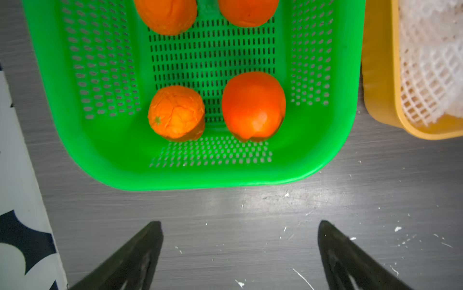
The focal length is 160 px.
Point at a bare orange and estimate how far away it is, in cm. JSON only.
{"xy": [169, 16], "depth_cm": 16.7}
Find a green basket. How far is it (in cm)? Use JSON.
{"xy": [106, 62], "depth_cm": 18.1}
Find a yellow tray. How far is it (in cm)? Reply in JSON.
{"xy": [380, 52], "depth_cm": 17.3}
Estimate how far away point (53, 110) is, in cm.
14.2
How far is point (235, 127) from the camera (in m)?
0.170
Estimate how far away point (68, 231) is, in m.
0.272
